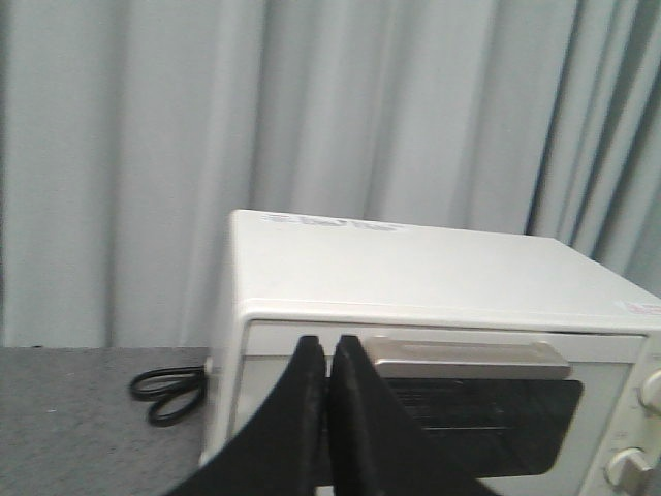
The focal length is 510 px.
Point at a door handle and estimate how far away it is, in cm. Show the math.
Position in the image: (469, 358)
Endpoints: (465, 379), (466, 343)
Size in pixels = √((466 - 465)² + (379 - 343)²) = 36 px
Real size ≈ 2.4 cm
Depth = focal length · real size / size in pixels = 510 · 2.4 / 36 = 34.0 cm
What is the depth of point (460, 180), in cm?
61.8
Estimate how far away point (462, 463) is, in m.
0.37
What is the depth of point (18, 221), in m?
0.52
